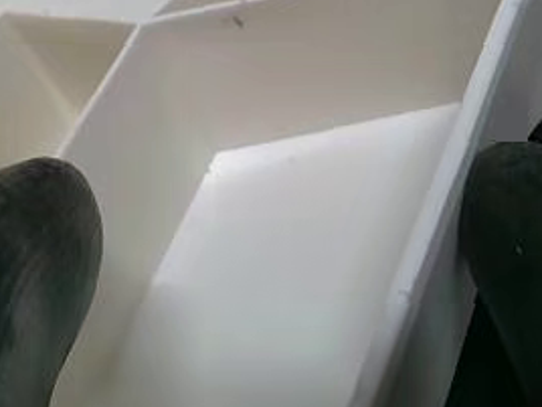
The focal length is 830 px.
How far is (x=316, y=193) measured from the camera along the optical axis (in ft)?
0.456

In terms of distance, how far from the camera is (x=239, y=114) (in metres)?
0.146

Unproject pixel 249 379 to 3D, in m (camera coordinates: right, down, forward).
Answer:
(-0.003, 0.026, 0.124)

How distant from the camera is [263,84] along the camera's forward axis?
142mm

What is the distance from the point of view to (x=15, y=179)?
8.8 centimetres

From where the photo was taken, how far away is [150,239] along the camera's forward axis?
141 millimetres

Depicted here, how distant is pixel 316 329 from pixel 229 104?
0.143 ft

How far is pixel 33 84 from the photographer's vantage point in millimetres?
162

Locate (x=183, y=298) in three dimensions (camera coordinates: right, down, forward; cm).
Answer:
(-1.5, 1.5, 13.6)

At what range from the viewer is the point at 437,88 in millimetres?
132

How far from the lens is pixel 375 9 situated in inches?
5.02

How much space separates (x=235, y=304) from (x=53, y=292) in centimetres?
5.5

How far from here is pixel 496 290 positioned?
0.300ft

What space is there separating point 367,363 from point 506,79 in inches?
1.67

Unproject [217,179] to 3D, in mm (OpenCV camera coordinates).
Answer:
(-10, -4, 148)

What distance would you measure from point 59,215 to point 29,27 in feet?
0.289

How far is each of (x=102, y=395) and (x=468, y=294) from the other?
58mm
